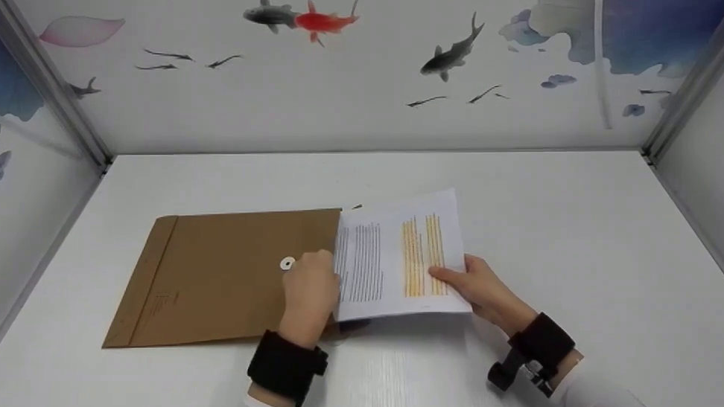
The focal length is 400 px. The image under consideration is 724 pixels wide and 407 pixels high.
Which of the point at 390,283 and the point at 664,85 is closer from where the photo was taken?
the point at 390,283

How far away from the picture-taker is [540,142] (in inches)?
33.57

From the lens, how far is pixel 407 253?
0.61 m

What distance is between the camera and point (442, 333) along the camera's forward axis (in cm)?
56.8

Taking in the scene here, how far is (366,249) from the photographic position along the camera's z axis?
0.63 m

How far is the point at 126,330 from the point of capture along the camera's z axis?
1.912 ft

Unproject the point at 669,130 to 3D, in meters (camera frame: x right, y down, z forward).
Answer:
(0.646, -0.154, 0.801)

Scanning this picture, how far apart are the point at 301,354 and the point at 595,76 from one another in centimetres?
73.5

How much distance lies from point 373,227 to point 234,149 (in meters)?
0.38

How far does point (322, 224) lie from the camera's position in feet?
2.26

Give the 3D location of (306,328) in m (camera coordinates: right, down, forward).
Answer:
(-0.061, 0.141, 0.445)

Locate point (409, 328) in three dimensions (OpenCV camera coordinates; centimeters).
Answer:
(6.9, 18.3, 57.2)

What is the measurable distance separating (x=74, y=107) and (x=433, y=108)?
0.70 m

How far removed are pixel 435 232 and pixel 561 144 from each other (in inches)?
17.68

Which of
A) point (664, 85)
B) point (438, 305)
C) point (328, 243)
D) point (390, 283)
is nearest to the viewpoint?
point (438, 305)

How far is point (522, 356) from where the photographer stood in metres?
0.47

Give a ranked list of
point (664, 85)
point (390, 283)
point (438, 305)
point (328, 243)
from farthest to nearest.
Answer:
point (664, 85), point (328, 243), point (390, 283), point (438, 305)

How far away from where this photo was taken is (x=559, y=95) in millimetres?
782

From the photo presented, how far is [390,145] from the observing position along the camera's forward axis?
84.6 centimetres

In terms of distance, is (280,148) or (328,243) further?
(280,148)

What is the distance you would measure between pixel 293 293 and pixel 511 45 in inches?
22.95

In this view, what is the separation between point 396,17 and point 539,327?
0.54 m

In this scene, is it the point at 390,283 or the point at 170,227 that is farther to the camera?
the point at 170,227
